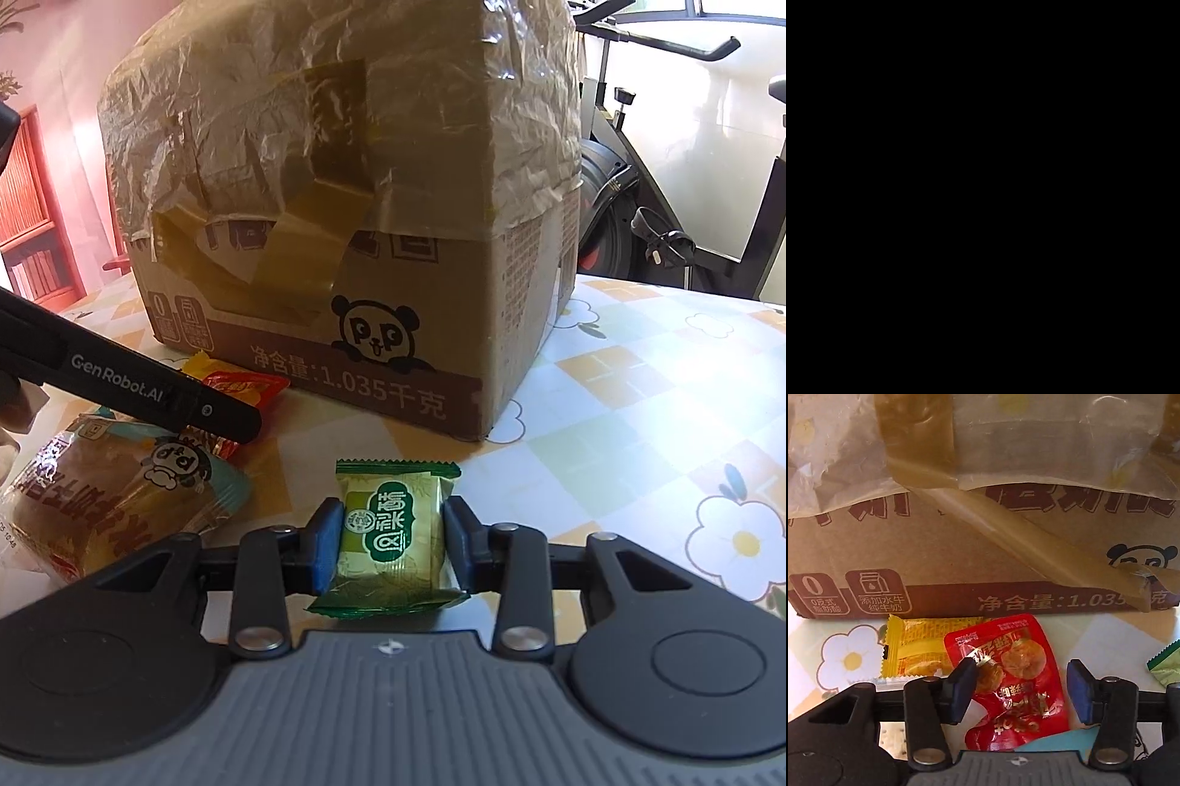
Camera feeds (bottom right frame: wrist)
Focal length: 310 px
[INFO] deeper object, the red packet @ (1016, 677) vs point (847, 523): red packet @ (1016, 677)
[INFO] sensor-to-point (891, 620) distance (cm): 19.7
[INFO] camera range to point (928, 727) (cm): 7.3
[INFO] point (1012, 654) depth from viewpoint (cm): 17.2
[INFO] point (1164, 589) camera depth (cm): 18.2
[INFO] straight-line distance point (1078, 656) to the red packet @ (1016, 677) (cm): 4.7
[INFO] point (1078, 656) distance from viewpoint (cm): 18.4
